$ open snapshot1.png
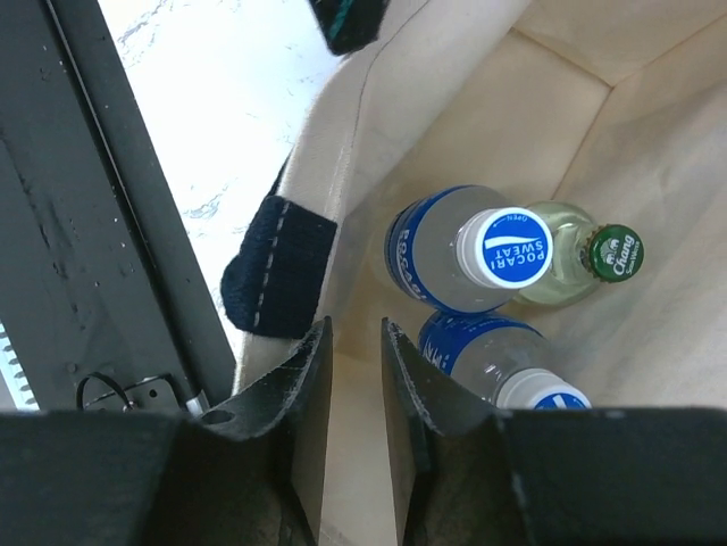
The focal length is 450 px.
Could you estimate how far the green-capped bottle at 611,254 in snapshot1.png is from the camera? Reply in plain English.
It's roughly 0.20 meters from the lens.
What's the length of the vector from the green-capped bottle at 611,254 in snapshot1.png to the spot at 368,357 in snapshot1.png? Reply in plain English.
Straight line: 0.19 meters.
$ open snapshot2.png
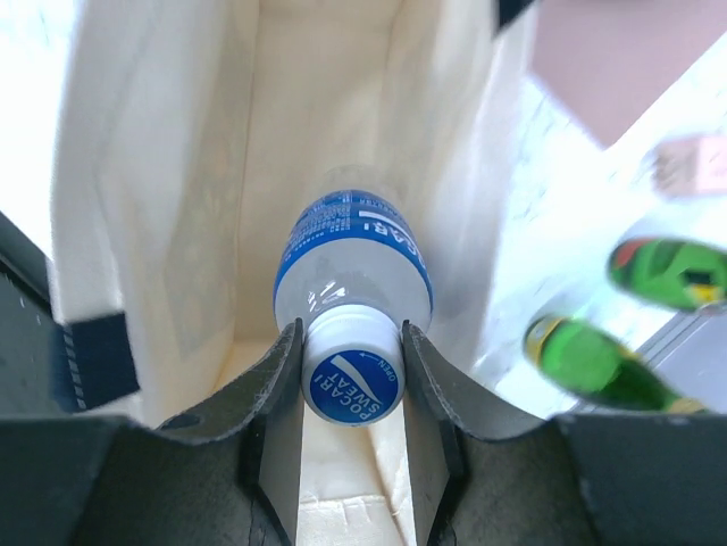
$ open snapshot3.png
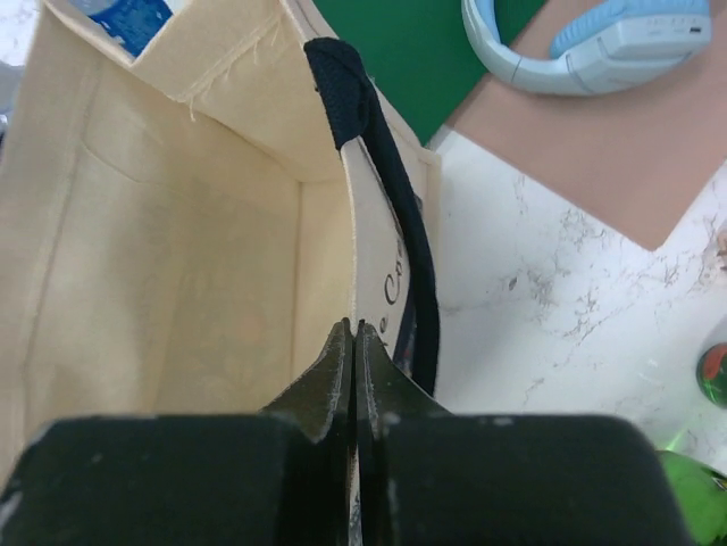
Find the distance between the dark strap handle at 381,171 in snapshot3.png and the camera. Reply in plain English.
Depth: 0.18 meters.
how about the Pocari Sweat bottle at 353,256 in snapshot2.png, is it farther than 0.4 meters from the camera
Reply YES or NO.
NO
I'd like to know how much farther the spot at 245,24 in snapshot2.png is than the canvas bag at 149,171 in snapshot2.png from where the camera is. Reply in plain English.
The gap is 0.13 meters.
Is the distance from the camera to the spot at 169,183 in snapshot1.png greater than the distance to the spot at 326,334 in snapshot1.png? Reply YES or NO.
YES
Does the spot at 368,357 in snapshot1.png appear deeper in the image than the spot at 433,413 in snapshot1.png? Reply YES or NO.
YES
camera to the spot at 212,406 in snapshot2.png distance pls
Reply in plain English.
That's 0.08 meters.
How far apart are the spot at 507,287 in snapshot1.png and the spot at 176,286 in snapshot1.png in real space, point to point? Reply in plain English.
Close to 0.28 meters.
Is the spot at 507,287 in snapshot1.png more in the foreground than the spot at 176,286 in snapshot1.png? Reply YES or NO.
YES
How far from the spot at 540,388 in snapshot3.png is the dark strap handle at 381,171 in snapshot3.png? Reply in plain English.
Roughly 0.31 meters.
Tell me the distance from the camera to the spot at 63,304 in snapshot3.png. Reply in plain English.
The depth is 0.23 meters.
